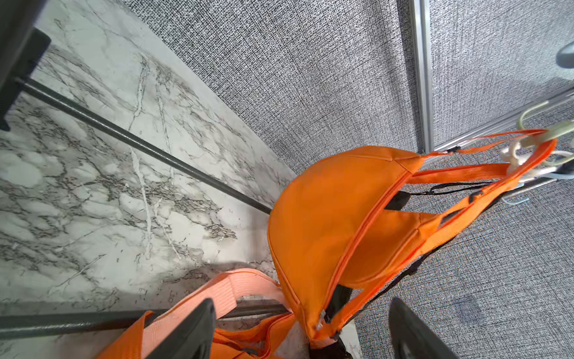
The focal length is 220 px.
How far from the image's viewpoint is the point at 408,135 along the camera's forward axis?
757 mm

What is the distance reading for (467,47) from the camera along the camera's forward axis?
545 millimetres

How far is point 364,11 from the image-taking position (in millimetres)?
465

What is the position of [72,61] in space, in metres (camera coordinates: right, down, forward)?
(-0.242, -0.124, 0.264)

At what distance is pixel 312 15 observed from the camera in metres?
0.460

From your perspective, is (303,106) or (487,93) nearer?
(303,106)

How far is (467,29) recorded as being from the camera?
50.9cm

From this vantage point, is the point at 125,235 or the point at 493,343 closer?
the point at 125,235

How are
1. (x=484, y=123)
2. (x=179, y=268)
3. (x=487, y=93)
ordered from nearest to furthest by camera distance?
(x=179, y=268) → (x=487, y=93) → (x=484, y=123)

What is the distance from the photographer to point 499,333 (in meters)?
0.558

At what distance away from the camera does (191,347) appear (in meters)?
0.074

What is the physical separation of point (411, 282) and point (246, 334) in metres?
0.650

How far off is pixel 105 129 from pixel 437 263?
2.913 feet

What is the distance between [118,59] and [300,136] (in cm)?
47.2

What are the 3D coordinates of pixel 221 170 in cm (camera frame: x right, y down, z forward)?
(-12.2, -1.5, 41.7)

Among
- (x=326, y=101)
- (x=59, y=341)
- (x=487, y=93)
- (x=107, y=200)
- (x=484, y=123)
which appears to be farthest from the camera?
(x=484, y=123)

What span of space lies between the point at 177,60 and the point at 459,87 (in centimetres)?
75.2

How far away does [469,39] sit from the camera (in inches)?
20.84

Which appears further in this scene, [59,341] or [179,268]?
[179,268]

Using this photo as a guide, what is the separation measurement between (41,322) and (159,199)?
14.2 centimetres

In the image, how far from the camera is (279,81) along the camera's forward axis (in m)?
0.555

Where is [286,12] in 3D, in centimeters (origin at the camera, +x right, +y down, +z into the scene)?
(0.1, -31.8, 45.1)

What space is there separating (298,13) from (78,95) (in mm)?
399
